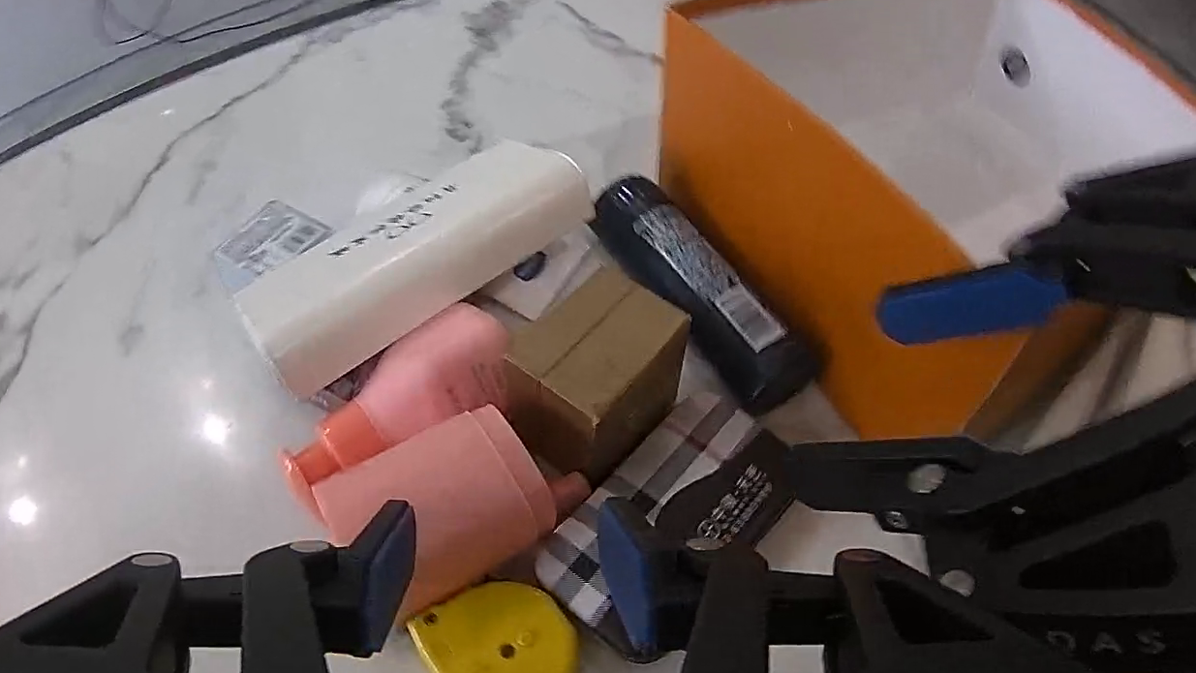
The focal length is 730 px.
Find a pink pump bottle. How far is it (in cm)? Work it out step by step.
Location: (441, 372)
Endpoints: (281, 463), (509, 337)
Span in pixels = sqrt((509 - 281)^2 + (463 - 337)^2) = 260 px
Real span ≈ 10.0 cm
Depth = focal length * real span / span in pixels = 730 * 10.0 / 260 = 28.1 cm
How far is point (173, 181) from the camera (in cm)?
44.3
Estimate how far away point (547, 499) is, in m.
0.240
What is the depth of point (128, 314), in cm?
36.9
